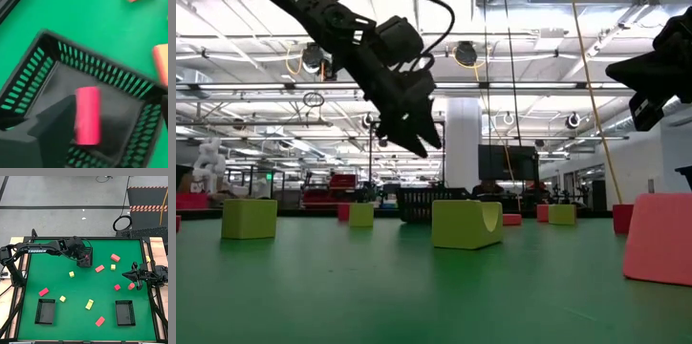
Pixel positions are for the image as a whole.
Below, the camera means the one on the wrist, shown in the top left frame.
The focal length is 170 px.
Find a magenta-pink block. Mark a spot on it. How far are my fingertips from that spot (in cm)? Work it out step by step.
Where the fingertips would meet: pixel (119, 105), depth: about 11.0 cm
Magenta-pink block: pixel (87, 114), depth: about 19.4 cm
Forward = object depth - fingertip depth = 19.4 - 11.0 = 8.4 cm
Right of the fingertips: about -2.9 cm
Down from the fingertips: about 2.5 cm
Straight-line distance = sqrt(forward^2 + right^2 + down^2) = sqrt(8.4^2 + (-2.9)^2 + 2.5^2) = 9.2 cm
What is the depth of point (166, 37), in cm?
26.3
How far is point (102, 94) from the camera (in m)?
0.224
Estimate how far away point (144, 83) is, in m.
0.222
